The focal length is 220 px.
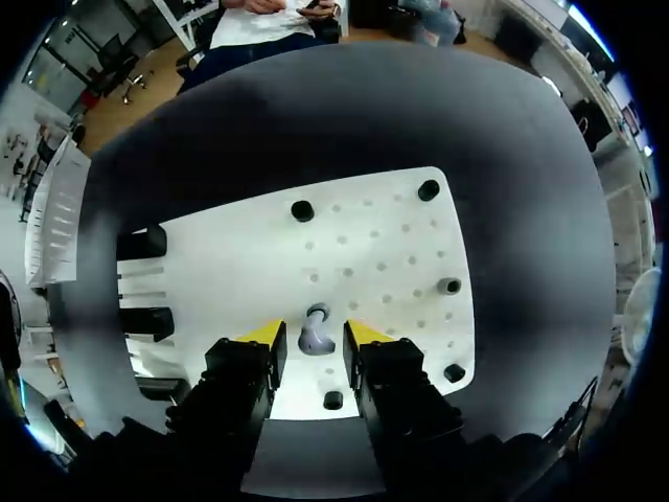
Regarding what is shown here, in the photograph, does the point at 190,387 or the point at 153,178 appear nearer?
the point at 190,387

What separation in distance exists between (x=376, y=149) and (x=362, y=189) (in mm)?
38

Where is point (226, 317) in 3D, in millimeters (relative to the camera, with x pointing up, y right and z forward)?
(-49, -64, 132)

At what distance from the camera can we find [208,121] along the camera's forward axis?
0.554 feet

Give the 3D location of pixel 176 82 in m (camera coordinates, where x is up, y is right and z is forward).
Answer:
(1.417, -1.279, 1.215)

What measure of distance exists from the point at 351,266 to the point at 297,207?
4.7 cm

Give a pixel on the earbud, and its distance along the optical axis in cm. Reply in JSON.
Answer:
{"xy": [314, 333], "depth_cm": 9.7}

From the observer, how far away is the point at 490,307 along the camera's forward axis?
0.395 feet

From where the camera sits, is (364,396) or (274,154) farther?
(274,154)

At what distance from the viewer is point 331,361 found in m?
0.122

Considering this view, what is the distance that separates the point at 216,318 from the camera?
133 millimetres

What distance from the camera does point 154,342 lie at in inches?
5.30

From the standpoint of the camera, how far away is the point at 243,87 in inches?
6.80

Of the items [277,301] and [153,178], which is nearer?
[277,301]

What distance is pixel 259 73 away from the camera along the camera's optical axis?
174 mm

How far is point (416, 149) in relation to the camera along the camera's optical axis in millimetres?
143

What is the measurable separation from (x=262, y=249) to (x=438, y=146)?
14.9 cm

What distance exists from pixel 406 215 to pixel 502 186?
99 millimetres
